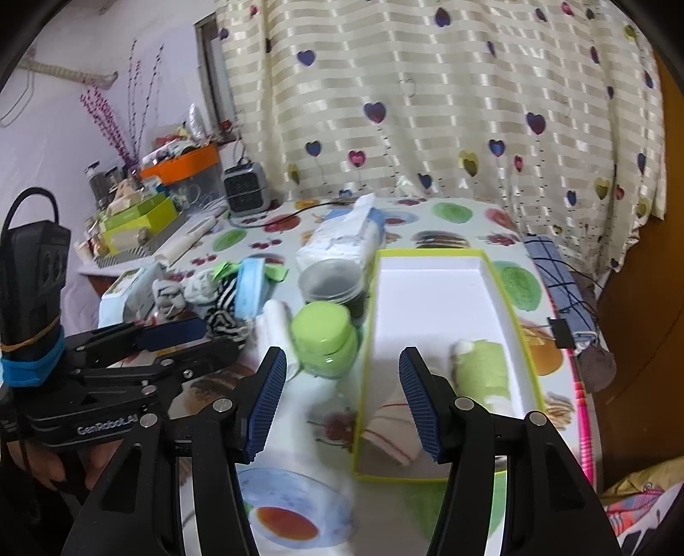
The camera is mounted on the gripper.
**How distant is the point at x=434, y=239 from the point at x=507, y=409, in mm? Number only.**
322

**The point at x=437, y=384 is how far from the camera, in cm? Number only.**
8.8

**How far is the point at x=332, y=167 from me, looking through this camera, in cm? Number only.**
68.0

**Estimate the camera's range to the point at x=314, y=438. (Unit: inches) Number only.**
7.9

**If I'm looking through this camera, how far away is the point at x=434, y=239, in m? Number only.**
0.424

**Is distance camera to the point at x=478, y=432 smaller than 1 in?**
no

